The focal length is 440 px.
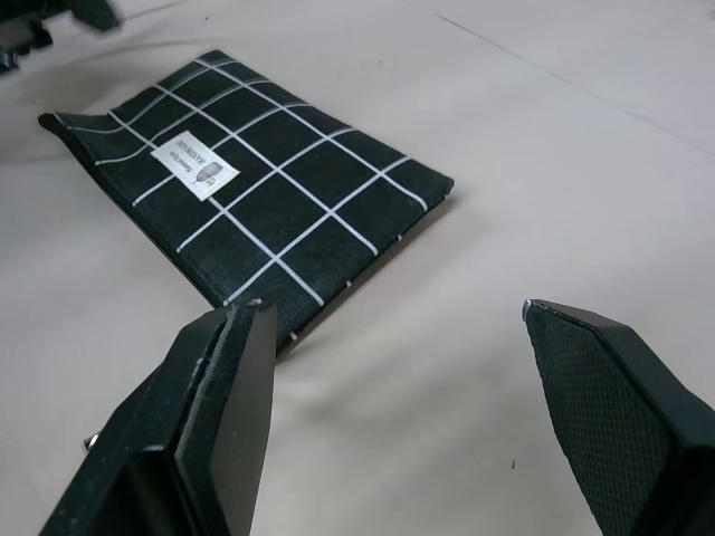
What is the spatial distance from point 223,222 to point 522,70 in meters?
0.219

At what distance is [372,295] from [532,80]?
0.190 metres

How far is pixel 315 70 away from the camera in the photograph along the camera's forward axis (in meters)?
0.297

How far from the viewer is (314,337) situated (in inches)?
7.39

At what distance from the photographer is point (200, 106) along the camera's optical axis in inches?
10.58

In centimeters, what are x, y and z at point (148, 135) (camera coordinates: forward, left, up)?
(26.0, 12.1, 7.8)

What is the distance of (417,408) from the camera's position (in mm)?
168

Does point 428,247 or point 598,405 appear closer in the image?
point 598,405

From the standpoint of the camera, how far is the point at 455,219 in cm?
21.6

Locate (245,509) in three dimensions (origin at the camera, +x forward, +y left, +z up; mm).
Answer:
(69, 17, -38)

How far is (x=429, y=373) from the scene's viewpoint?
17.6 centimetres

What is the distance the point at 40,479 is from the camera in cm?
16.6

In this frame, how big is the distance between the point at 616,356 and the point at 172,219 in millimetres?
204

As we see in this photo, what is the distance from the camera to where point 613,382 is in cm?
6.9

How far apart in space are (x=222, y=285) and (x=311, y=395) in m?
0.063

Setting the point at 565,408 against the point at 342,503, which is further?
the point at 342,503

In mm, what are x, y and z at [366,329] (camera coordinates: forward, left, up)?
(188, -7, -27)

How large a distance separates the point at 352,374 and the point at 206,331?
113mm

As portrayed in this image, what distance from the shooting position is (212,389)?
0.063 meters

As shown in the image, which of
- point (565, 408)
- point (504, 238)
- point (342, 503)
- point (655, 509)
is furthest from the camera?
point (504, 238)

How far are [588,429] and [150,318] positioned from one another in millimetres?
186

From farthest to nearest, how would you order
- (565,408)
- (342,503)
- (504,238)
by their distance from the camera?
(504,238)
(342,503)
(565,408)
